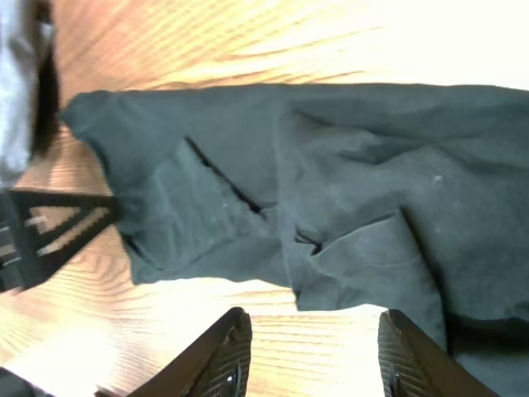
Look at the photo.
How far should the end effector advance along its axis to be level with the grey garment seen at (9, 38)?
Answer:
~28.9 centimetres
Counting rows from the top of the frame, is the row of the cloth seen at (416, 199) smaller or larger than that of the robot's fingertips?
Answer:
Smaller
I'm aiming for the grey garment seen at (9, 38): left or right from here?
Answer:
Left
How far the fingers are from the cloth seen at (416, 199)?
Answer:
~10.4 centimetres
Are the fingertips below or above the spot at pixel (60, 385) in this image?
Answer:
Above
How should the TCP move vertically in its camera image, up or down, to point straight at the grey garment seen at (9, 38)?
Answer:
Up
